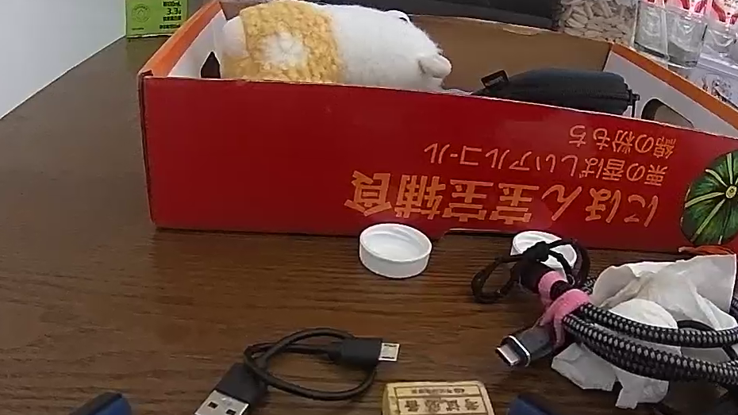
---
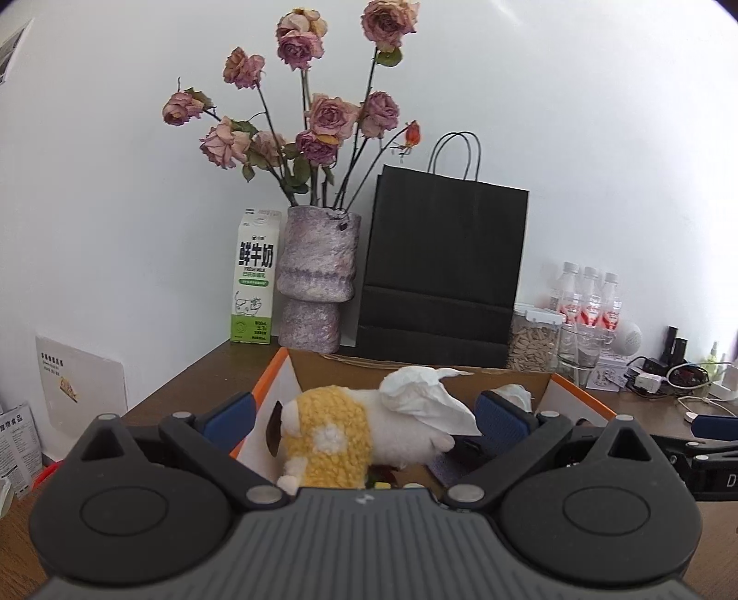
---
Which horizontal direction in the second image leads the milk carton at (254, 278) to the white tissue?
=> right
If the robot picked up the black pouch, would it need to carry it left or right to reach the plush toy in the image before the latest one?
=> left
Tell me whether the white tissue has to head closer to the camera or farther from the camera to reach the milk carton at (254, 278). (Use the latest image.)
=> farther
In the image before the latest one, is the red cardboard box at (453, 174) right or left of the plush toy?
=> right
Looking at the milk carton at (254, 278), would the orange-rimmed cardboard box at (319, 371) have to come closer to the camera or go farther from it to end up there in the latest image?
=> farther
